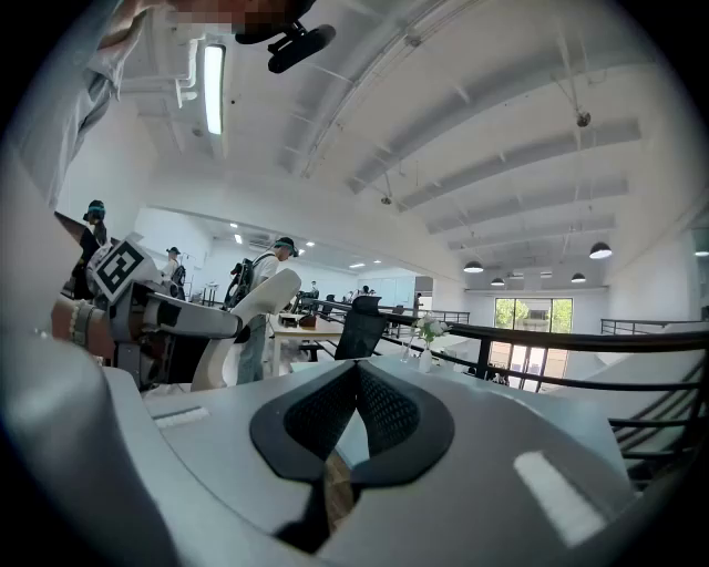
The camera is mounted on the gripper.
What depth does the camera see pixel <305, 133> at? 206 cm.
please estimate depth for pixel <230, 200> 253 cm.
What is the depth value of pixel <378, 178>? 310 cm.
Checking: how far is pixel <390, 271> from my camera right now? 563 cm.
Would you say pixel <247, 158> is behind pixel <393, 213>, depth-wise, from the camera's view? No.
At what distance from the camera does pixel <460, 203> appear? 344 cm.
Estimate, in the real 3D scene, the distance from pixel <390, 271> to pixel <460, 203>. 300 cm.
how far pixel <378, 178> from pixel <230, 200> 291 cm.
